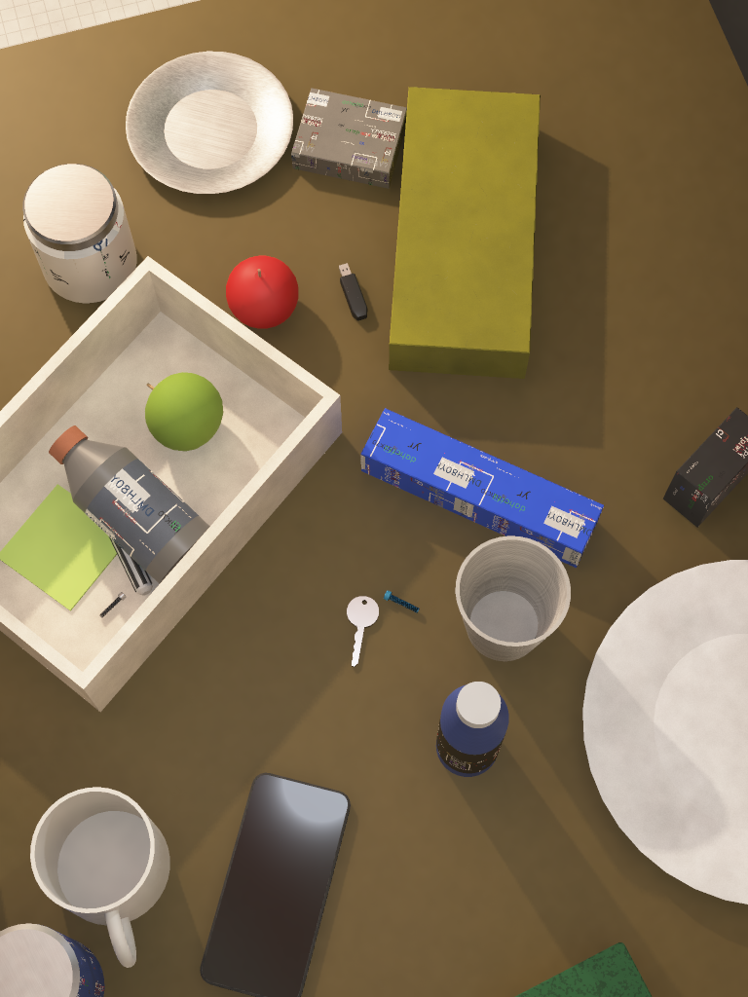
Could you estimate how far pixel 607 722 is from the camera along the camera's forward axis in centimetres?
119.7

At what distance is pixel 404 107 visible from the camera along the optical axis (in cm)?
137.8

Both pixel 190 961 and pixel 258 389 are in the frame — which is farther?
pixel 258 389

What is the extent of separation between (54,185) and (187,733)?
1.484 feet

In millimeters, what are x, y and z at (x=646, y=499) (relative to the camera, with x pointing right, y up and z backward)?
(222, -1, -1276)

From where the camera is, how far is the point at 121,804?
3.770ft

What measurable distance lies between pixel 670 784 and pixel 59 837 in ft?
1.510

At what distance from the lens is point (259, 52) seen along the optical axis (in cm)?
143.0

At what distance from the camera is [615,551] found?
4.136 ft

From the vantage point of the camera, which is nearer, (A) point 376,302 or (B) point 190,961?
(B) point 190,961

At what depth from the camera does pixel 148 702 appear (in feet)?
3.995

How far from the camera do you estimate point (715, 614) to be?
123.3 cm

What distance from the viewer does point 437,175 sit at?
1.325 m

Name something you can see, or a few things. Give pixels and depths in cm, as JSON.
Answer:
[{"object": "bottle", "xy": [471, 729], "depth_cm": 108.4}]

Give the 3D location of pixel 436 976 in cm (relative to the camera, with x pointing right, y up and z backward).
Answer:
(4.6, -35.0, -114.6)

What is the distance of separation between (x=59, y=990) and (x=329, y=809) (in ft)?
0.799

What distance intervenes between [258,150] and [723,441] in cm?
48.4

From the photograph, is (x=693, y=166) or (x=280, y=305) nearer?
(x=280, y=305)
